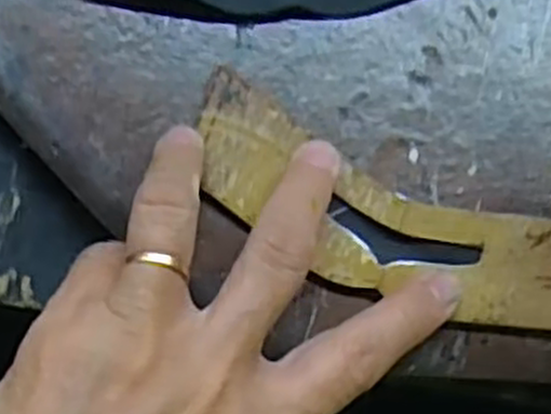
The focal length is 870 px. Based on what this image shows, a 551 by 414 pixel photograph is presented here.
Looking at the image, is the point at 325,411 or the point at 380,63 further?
the point at 380,63

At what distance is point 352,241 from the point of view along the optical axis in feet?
0.887

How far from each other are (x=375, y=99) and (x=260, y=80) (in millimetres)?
37

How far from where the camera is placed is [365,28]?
0.286m

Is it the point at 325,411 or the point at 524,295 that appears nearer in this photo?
the point at 325,411

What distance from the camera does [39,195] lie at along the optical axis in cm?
28.2

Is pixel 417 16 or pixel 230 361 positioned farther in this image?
pixel 417 16

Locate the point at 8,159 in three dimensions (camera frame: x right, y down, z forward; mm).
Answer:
(-87, -15, 283)

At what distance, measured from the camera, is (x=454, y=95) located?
28.6 centimetres

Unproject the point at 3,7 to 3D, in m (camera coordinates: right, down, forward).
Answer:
(-0.082, -0.060, 0.268)

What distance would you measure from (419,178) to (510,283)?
44 millimetres

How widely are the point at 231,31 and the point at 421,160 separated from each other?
0.239ft

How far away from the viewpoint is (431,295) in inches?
10.22

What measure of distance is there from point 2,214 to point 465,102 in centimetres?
15.4

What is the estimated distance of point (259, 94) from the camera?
274 mm

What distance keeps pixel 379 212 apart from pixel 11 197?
11.8 cm

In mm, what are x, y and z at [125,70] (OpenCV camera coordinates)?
(-46, -41, 272)

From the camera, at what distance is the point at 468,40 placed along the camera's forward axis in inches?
11.40

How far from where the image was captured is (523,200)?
283 millimetres

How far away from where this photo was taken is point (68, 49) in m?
0.270
